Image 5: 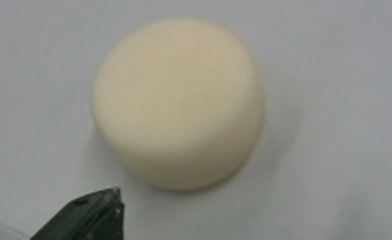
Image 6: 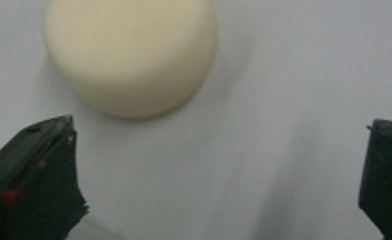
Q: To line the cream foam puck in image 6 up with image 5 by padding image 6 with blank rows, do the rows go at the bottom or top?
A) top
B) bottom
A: A
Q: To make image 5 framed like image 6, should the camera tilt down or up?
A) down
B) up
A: A
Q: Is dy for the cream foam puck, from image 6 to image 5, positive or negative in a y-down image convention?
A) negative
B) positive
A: B
